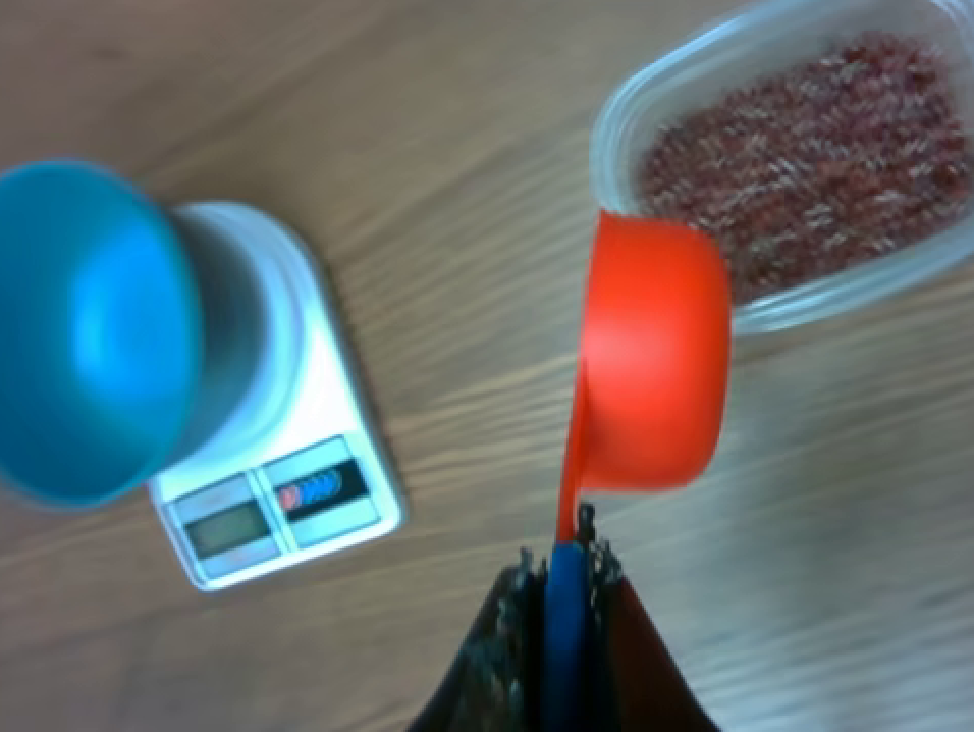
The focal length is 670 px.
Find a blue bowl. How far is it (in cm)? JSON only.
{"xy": [70, 315], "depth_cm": 38.1}
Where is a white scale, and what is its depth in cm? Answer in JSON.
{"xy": [278, 494], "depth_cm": 38.8}
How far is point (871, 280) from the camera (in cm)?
24.9
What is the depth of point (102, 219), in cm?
35.6
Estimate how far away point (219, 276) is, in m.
0.324
